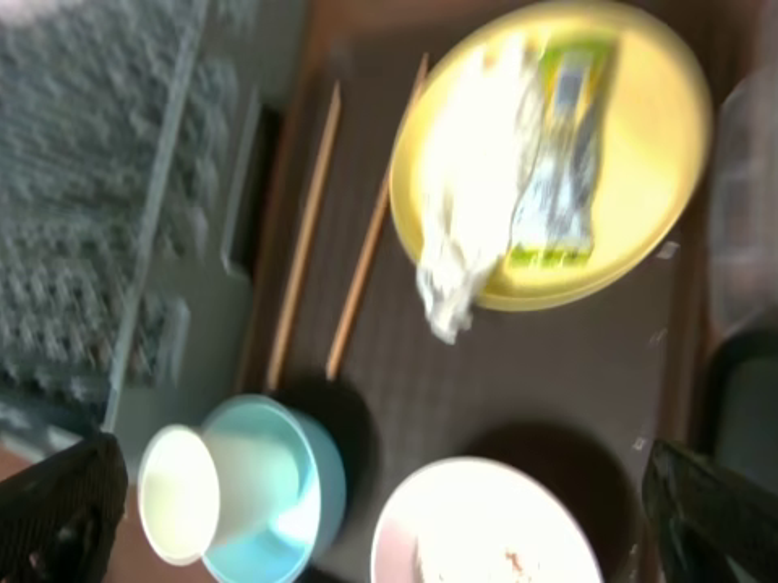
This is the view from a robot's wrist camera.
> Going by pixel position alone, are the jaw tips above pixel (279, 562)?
Yes
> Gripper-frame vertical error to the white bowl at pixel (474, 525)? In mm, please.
Down 170 mm
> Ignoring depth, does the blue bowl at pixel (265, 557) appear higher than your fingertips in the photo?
No
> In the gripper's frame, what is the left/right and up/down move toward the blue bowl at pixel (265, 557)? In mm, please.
Left 78 mm, down 244 mm
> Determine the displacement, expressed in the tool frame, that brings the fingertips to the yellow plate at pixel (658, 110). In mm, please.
Right 150 mm, up 42 mm, forward 225 mm
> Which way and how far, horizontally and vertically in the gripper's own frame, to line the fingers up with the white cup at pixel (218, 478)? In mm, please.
Left 93 mm, down 153 mm
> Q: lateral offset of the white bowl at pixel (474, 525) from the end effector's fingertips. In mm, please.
Right 53 mm
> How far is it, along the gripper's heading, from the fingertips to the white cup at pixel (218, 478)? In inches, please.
6.2 in
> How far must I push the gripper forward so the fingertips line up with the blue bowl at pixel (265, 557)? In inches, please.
7.0 in
